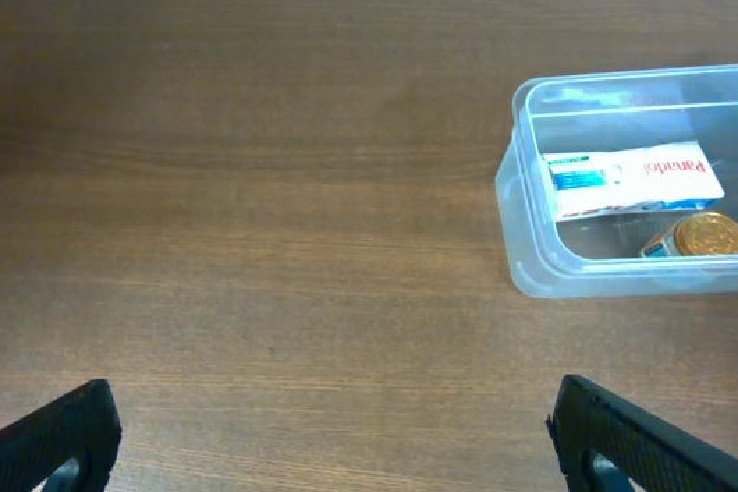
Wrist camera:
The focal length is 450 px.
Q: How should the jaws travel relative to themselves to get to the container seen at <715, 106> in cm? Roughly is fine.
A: right by 26 / up by 2 / forward by 26
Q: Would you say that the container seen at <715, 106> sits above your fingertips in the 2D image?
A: yes
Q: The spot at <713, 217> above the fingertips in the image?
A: yes
